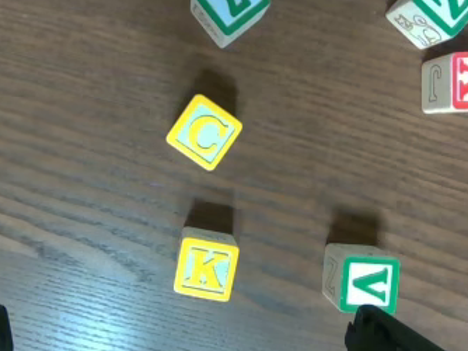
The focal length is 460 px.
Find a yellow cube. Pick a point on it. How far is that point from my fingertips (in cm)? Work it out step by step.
Where the fingertips would meet: pixel (171, 331), depth ~ 9.5 cm
Yellow cube: pixel (205, 132), depth ~ 23.3 cm
Forward = object depth - fingertip depth = 23.3 - 9.5 = 13.8 cm
Right of the fingertips ~ 1.6 cm
Down from the fingertips ~ -5.3 cm
Distance = sqrt(forward**2 + right**2 + down**2) = sqrt(13.8**2 + 1.6**2 + (-5.3)**2) = 14.9 cm
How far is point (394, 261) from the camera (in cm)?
23.7
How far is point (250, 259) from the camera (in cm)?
26.9
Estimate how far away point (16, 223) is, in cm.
26.8
